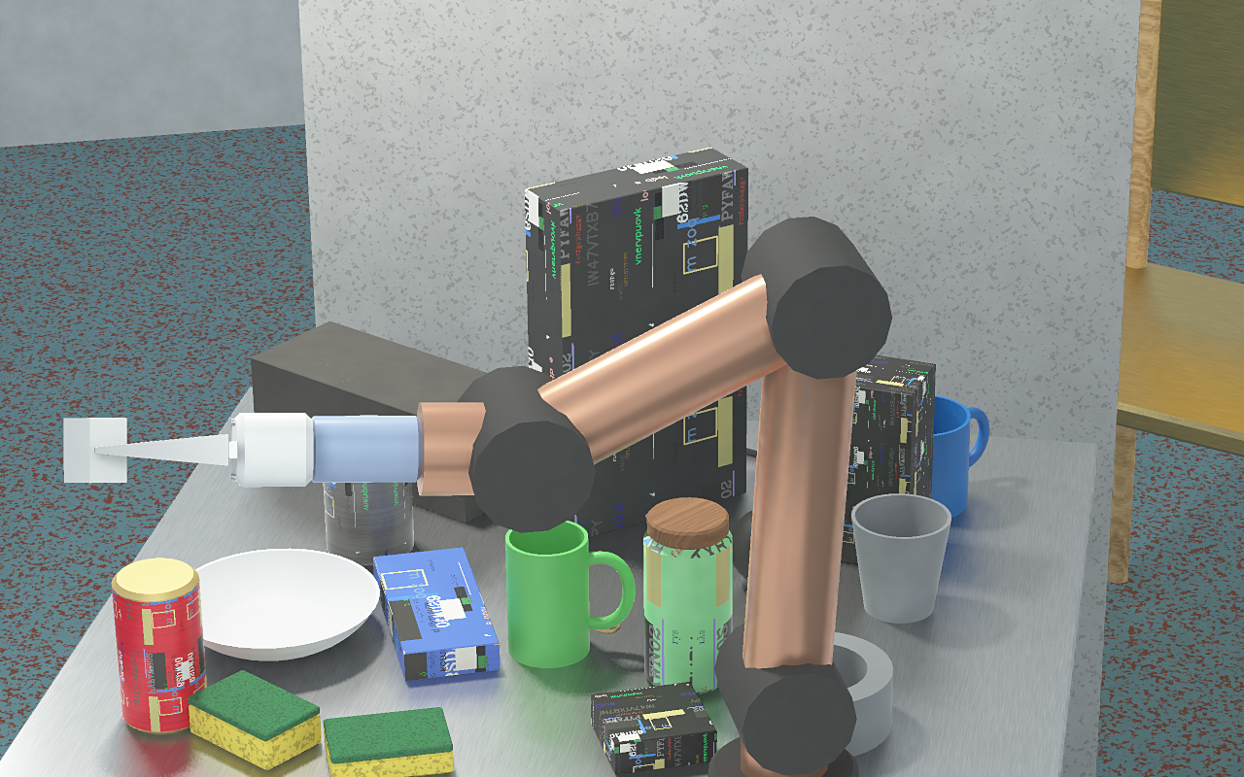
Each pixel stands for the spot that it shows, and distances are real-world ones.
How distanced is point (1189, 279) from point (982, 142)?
3.768 feet

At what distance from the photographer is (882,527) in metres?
2.722

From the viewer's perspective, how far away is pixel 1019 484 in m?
2.920

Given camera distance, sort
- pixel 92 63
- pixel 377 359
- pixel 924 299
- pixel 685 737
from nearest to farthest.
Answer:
1. pixel 685 737
2. pixel 377 359
3. pixel 924 299
4. pixel 92 63

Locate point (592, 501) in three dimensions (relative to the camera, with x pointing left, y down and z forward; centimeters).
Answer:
(2.5, 9.6, 282.2)

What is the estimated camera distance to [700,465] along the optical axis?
2870 millimetres

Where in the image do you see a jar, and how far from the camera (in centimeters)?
[686, 591], 254.4 centimeters

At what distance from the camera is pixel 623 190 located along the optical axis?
8.974ft

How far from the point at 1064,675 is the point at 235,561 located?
0.681m

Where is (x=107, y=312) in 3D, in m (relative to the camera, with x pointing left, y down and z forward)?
(0.829, -0.123, 5.358)

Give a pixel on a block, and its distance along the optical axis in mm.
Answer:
(85, 450), 2201 mm

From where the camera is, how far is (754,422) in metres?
3.041

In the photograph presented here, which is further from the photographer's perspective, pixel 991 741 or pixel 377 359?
pixel 377 359

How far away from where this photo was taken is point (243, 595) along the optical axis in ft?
8.937

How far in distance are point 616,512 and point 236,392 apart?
2308mm

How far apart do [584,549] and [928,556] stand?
0.280 meters

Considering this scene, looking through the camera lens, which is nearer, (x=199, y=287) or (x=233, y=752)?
(x=233, y=752)

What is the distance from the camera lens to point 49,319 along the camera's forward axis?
5.335 m

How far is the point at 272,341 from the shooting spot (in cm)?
524.6
